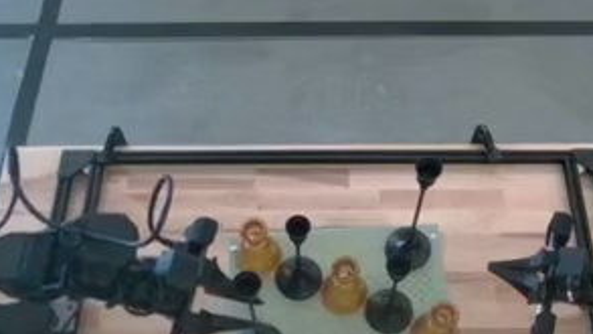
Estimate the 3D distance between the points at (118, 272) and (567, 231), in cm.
60.3
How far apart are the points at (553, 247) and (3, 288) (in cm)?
71.2
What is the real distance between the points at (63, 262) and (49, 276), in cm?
2.2
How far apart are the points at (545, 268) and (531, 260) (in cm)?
2.3
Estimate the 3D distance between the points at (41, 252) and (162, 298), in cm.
14.1
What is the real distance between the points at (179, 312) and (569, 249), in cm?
50.1
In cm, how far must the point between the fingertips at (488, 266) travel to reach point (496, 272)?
1.5
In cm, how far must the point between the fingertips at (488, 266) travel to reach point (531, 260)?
5.9
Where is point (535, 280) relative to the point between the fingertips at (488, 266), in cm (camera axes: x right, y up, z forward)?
5.2, -1.8, -4.3
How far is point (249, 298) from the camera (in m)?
0.766
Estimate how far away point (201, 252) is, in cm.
77.3
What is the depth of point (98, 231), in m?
0.653
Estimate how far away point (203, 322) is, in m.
0.722
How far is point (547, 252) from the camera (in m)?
0.900
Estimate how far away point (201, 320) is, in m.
0.719
